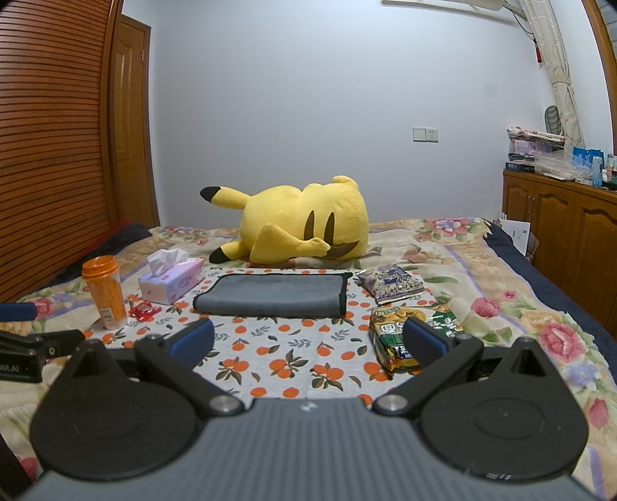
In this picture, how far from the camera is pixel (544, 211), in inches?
45.0 in
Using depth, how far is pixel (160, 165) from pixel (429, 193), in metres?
1.955 m
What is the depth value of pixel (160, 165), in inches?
75.2 in
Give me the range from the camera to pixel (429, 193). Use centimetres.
173.0 cm
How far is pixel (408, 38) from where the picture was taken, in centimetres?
142.2 cm
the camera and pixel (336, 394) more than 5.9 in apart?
Yes
